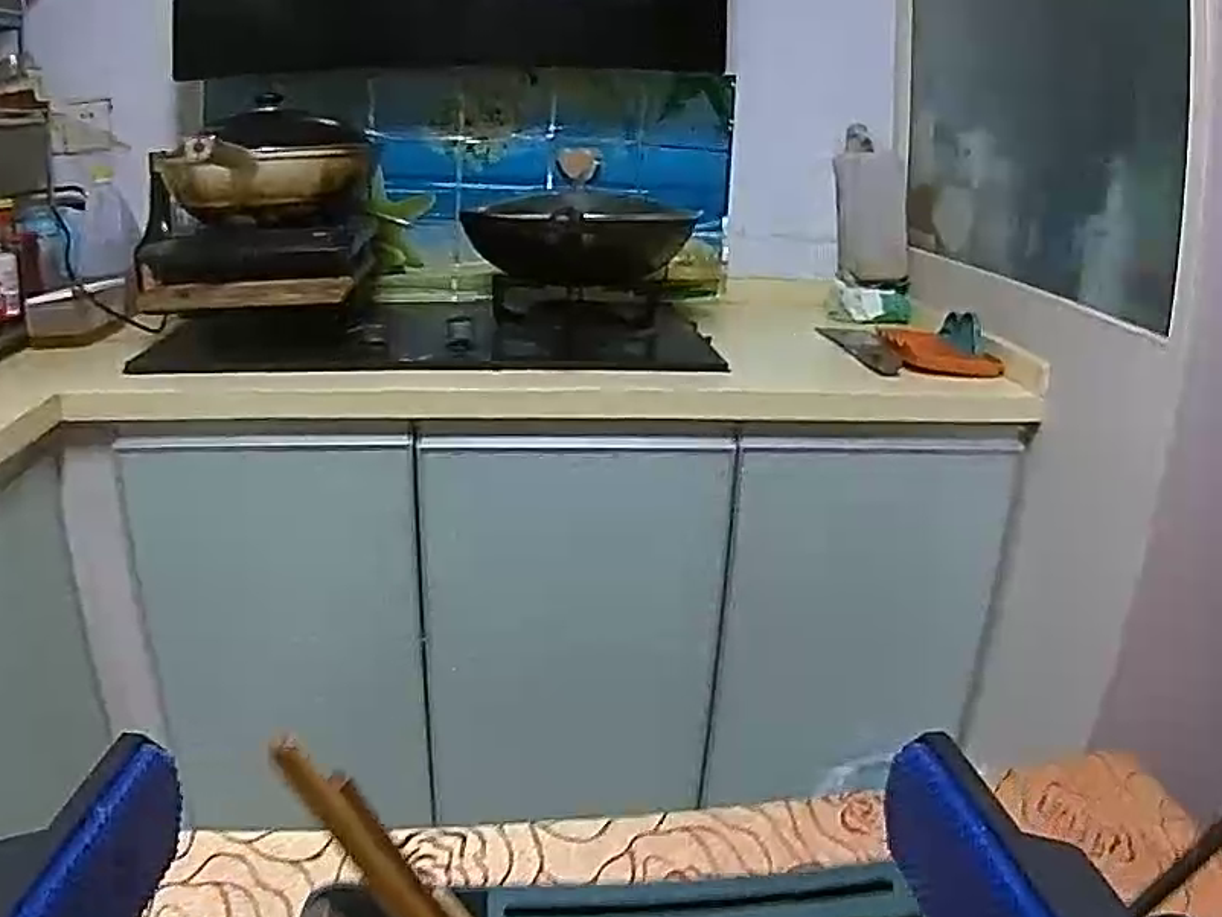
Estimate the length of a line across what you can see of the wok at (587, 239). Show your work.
True size ~ 28.4 cm
Opposite edges: (470, 239), (686, 239)
Size in the image = 686 - 470 = 216 px
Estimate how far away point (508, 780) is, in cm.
123.1
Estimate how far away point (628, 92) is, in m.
1.424
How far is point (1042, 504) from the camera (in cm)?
103.2
